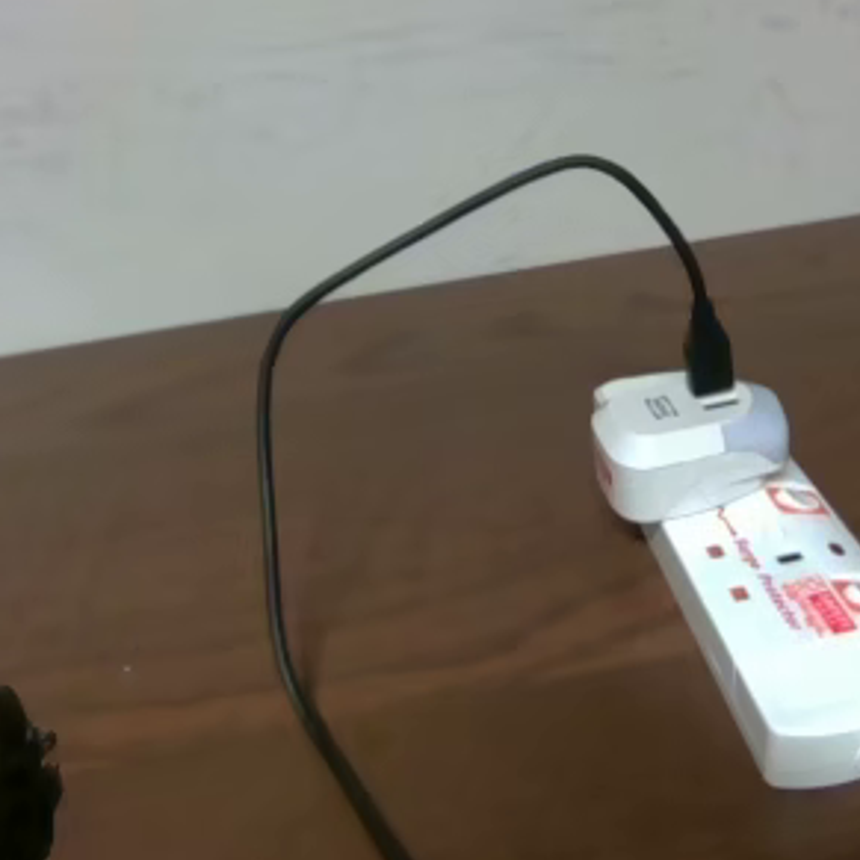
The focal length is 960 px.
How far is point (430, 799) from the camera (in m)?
0.288
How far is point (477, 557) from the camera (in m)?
0.383
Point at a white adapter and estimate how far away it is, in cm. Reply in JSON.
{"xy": [690, 450], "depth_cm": 34.2}
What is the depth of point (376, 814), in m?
0.285
